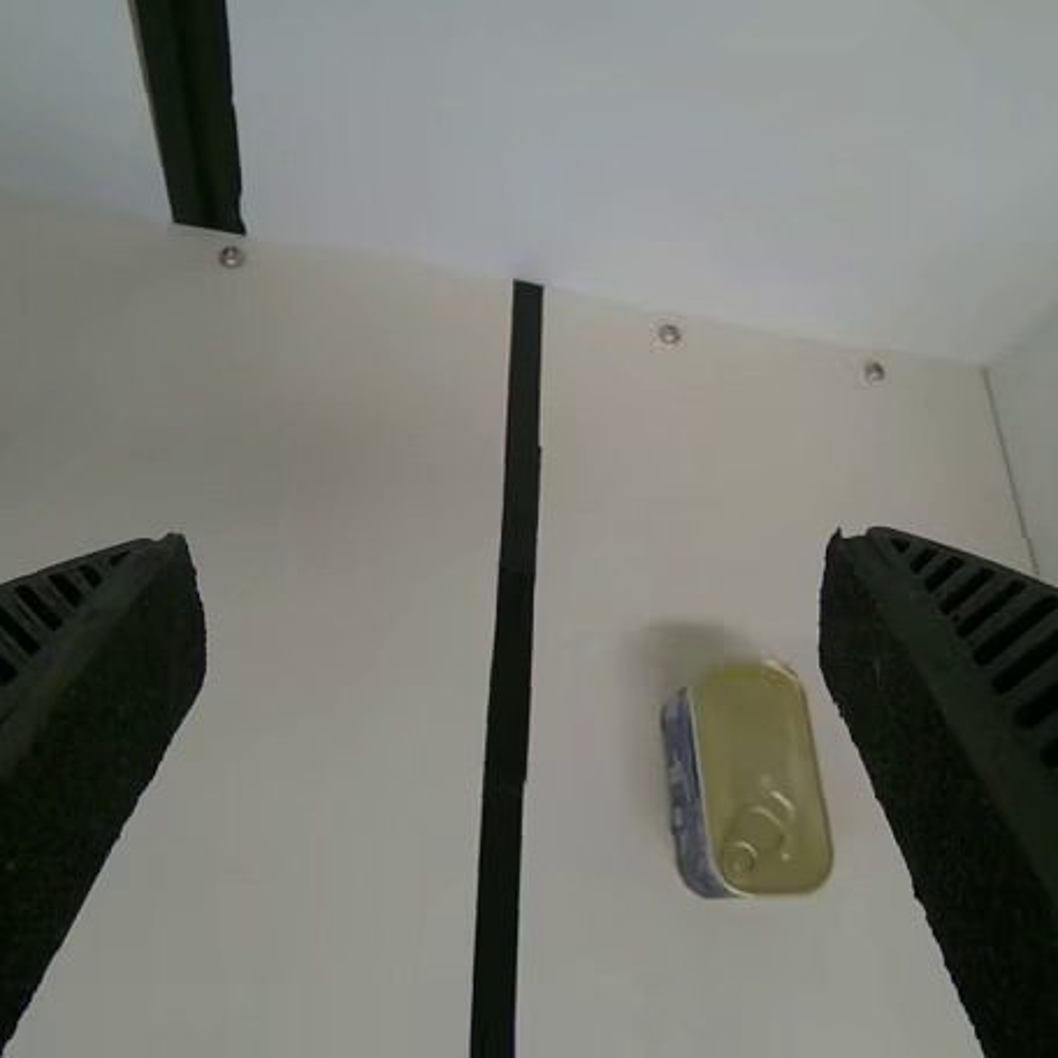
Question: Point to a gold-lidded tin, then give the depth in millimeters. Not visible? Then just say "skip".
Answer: [764, 769], 389 millimetres

